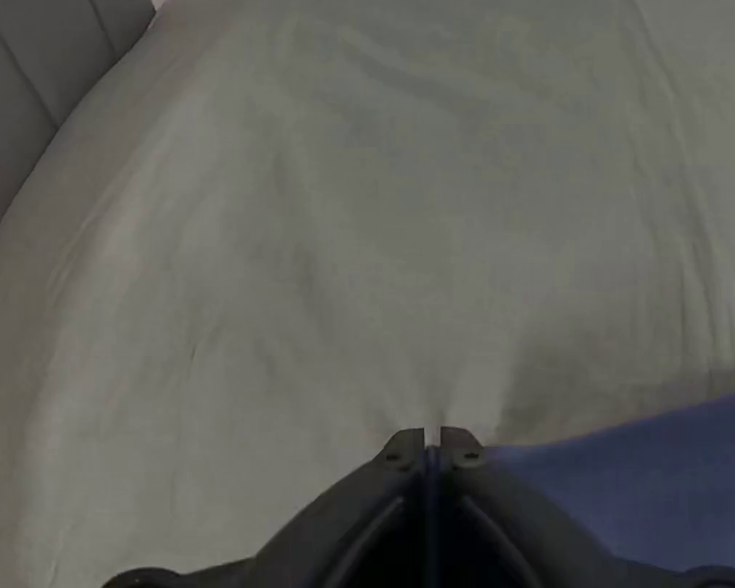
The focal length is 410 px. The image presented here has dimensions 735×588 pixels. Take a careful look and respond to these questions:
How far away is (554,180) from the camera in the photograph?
0.203 meters

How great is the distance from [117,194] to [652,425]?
0.362m

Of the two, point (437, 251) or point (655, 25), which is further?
point (655, 25)

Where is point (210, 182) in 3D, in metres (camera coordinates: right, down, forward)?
(-0.105, -0.071, 0.255)

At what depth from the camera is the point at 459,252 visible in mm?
193

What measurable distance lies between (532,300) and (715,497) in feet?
0.410

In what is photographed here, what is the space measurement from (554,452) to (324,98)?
0.266 m

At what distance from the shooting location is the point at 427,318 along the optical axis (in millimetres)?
180

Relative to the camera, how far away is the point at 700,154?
19.3 cm

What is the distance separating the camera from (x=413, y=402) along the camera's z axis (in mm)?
164

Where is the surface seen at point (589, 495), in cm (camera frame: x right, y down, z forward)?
(8.3, 8.1, 13.3)

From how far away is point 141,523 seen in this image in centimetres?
15.9

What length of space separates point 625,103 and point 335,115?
0.203 meters

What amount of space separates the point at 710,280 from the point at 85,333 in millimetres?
351

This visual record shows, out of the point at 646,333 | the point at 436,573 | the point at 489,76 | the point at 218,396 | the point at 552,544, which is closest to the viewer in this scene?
the point at 552,544

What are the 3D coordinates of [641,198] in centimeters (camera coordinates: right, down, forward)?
(14.9, -5.1, 18.7)

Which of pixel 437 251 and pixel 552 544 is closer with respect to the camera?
pixel 552 544

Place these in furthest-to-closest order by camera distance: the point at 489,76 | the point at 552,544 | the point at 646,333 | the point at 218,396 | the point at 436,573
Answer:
1. the point at 489,76
2. the point at 218,396
3. the point at 646,333
4. the point at 436,573
5. the point at 552,544

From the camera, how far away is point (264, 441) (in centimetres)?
16.9

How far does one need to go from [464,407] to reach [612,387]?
6.3 cm

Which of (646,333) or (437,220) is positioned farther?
(437,220)

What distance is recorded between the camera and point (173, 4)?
1.717ft

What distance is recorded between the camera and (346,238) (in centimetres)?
21.0
